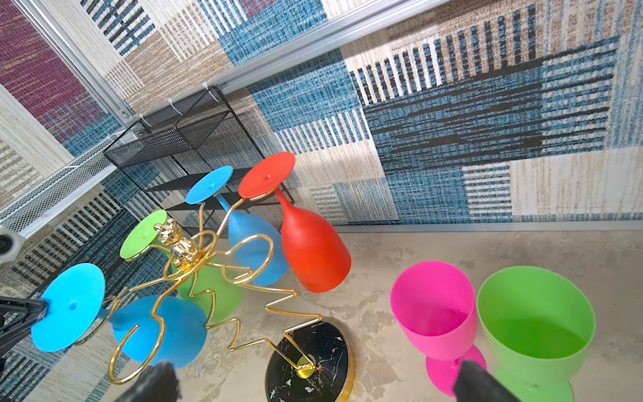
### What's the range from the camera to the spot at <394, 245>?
59.3cm

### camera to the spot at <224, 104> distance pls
56.4cm

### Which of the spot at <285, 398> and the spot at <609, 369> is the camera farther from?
The spot at <285, 398>

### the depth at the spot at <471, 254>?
50.0cm

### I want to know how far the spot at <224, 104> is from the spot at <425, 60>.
36.2cm

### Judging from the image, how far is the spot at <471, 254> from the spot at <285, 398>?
37.8cm

